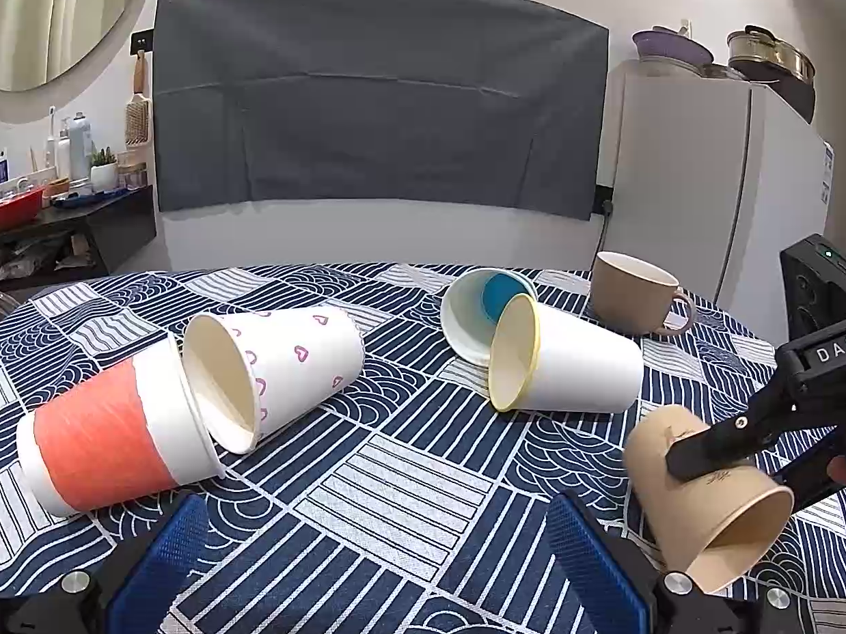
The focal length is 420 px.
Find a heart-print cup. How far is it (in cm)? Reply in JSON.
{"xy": [260, 370], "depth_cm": 19.2}
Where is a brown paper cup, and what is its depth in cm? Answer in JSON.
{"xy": [715, 524], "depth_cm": 11.9}
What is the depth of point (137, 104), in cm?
73.2
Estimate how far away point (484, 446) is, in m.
0.238
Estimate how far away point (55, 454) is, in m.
0.141
